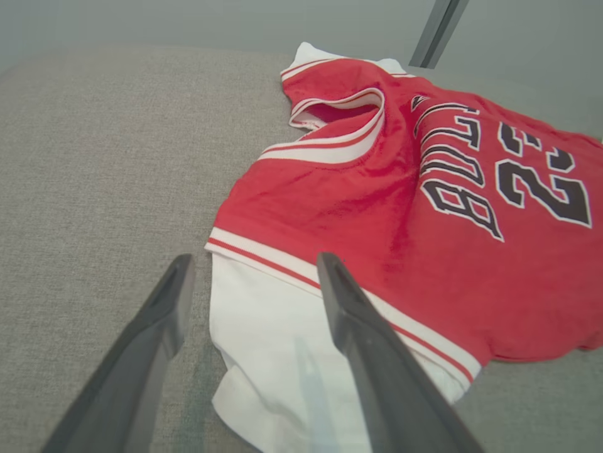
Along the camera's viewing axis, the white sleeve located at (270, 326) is 16 centimeters out.
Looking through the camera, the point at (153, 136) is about 24 centimeters away.
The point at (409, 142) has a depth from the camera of 26 centimeters.
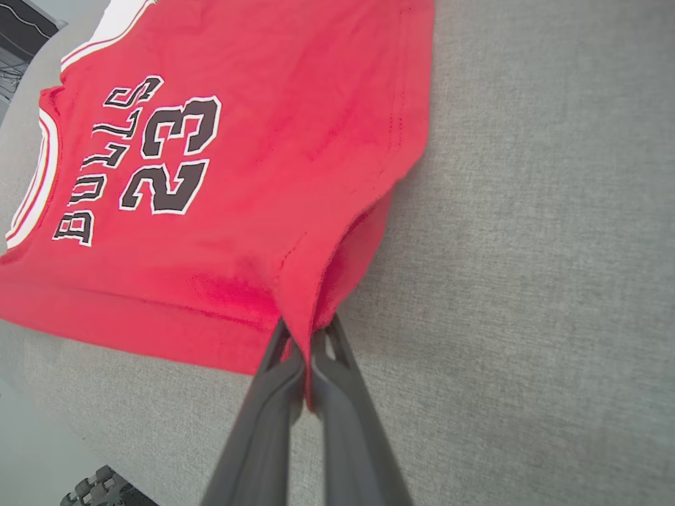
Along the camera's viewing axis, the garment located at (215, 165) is 21 centimeters out.
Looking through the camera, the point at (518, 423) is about 13 centimeters away.
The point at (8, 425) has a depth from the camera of 90 centimeters.
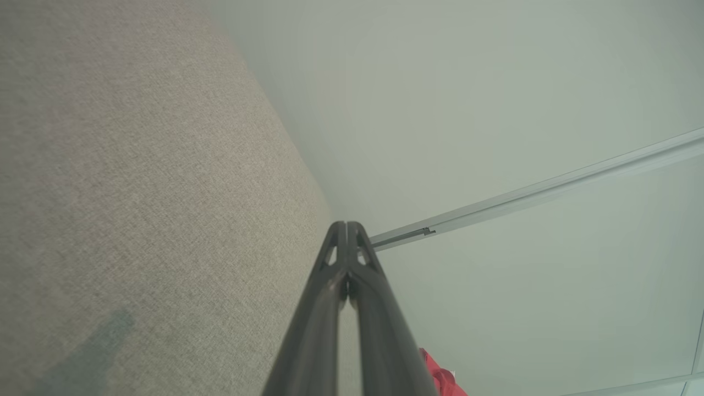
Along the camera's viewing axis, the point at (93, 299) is 13 centimeters out.
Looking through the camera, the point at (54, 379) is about 11 centimeters away.
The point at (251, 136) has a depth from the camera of 29 centimeters.
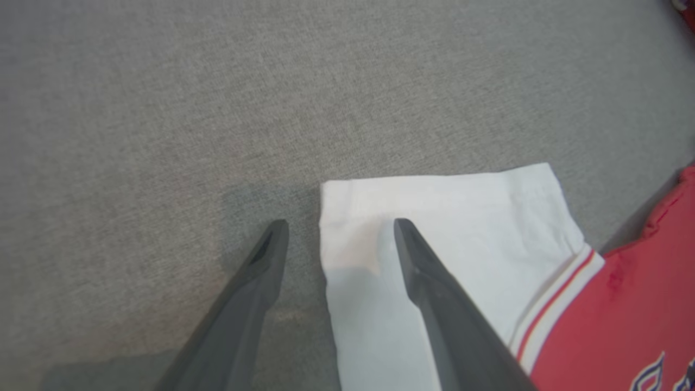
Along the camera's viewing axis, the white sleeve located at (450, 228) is 12 centimeters out.
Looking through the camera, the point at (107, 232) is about 9 centimeters away.
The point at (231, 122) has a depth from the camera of 11 centimeters.
